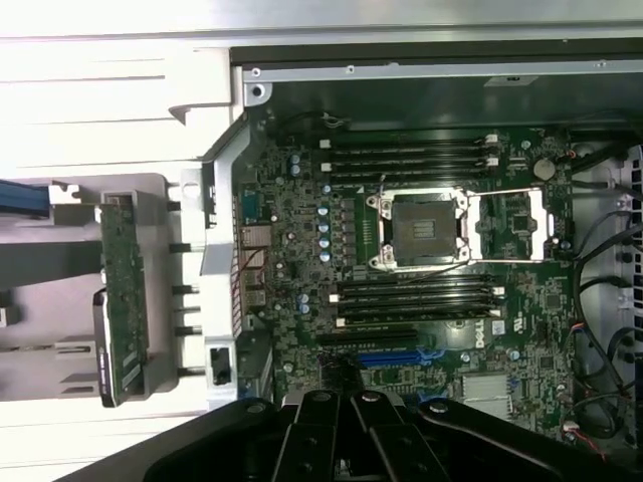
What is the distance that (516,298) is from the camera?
0.37 m

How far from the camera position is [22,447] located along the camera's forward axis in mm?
375

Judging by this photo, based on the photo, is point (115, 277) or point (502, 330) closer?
point (115, 277)

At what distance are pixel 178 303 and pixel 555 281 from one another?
356 millimetres

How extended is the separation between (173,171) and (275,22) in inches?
6.70

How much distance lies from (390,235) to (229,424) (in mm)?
284

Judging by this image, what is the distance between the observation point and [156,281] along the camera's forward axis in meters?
0.37

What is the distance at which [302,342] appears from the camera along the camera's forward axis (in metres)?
0.36

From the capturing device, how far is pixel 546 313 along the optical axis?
0.37 metres

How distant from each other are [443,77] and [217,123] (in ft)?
0.41

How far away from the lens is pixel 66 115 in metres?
0.37

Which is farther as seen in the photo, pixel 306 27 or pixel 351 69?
pixel 306 27

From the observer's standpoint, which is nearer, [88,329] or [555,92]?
[555,92]

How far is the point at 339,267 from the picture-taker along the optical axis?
1.178 ft

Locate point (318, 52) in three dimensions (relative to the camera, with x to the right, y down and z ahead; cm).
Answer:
(-0.1, -10.1, 20.6)

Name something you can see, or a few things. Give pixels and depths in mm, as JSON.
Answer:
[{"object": "gpu", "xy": [124, 292], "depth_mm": 315}, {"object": "motherboard", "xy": [401, 252], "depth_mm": 359}]

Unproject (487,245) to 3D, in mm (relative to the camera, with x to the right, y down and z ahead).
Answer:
(153, 0, 362)

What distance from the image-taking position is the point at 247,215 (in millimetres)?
347
